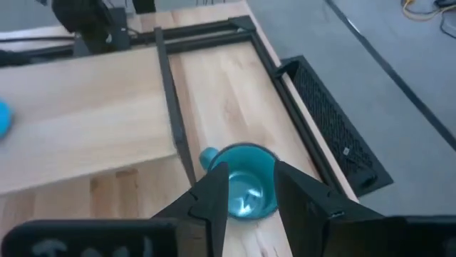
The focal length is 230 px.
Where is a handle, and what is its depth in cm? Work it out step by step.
Location: (206, 152)
Edges: (201, 165), (212, 148)
Size in pixels = sqrt((212 - 201)^2 + (165 - 148)^2) = 20 px
True size ≈ 3.8 cm
Distance = focal length * true size / size in pixels = 230 * 3.8 / 20 = 43.7 cm
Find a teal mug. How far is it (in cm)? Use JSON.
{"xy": [251, 160], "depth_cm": 37.4}
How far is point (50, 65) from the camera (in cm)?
34.3
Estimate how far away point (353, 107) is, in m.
1.580
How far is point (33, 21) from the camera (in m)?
1.767
